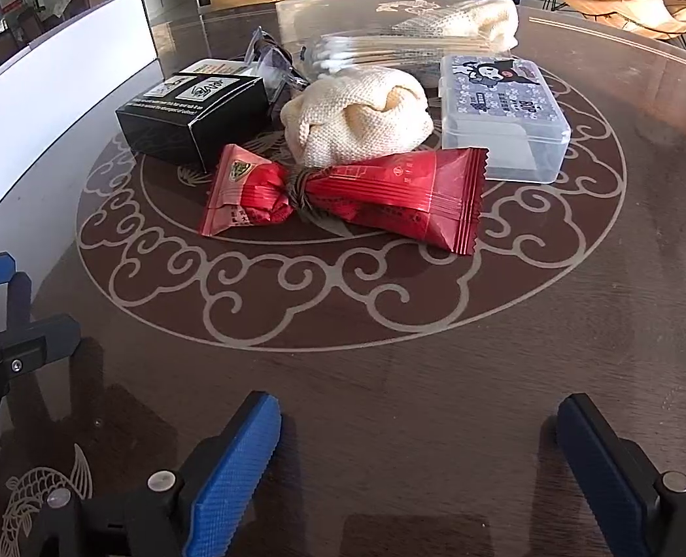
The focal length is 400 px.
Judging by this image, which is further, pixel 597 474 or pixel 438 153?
pixel 438 153

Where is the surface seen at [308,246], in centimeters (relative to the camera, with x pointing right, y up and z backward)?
(-1.5, 1.3, -17.0)

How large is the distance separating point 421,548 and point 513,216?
5.45 inches

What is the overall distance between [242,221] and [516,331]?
11.9 cm

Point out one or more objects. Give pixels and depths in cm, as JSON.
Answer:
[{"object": "red foil snack packet", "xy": [343, 200], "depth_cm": 15.4}]

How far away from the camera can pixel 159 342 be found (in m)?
0.151

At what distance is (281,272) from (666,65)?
0.449 m

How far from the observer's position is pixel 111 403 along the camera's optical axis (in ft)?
0.451

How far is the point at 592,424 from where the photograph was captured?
8.2cm

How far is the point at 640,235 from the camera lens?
5.87 inches

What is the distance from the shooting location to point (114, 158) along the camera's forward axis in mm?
260

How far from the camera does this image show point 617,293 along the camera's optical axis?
133mm

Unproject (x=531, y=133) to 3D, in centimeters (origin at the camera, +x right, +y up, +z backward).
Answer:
(8.2, 6.6, -15.7)

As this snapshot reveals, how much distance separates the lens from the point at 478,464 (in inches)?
4.19

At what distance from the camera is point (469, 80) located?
0.614ft

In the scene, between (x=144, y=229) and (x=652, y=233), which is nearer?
(x=652, y=233)

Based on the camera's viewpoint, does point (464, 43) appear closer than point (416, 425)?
No

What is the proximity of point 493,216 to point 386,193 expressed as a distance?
0.054 meters
